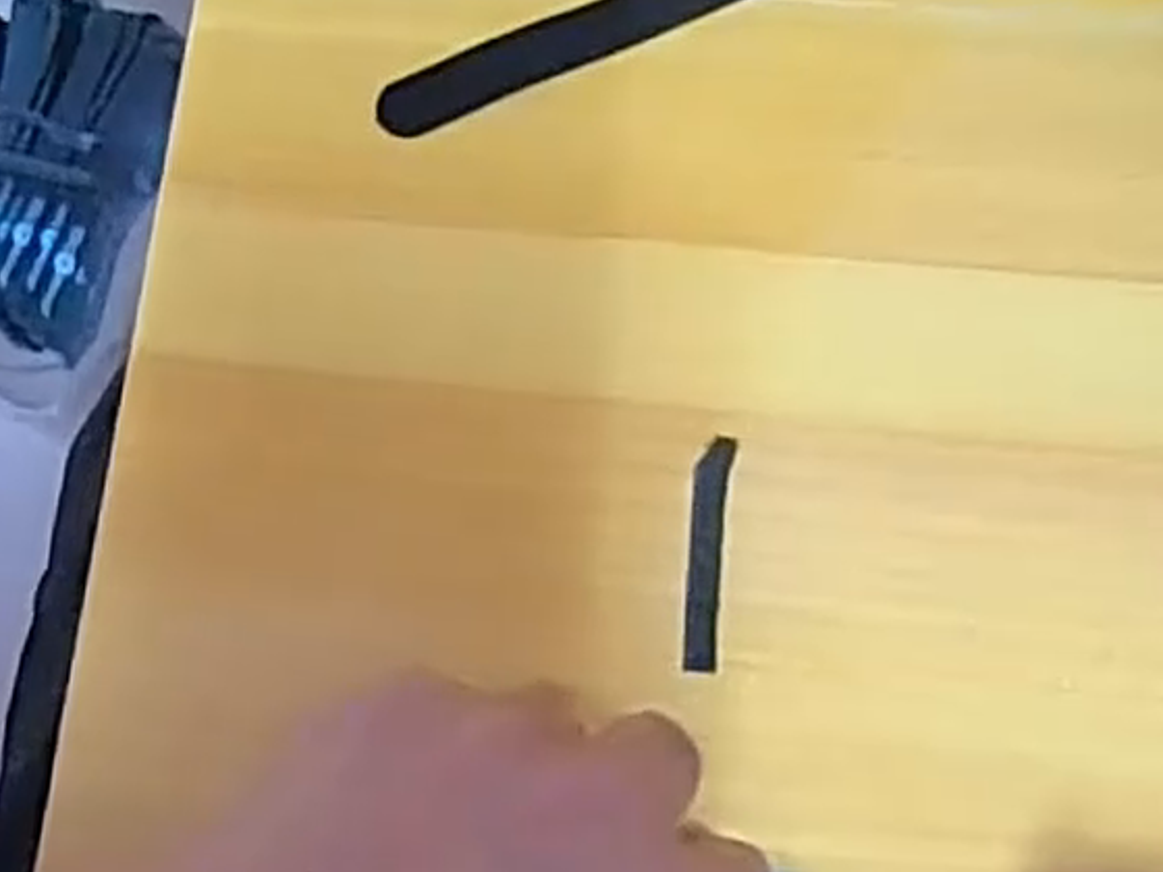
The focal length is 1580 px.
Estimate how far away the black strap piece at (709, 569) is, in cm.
40.2
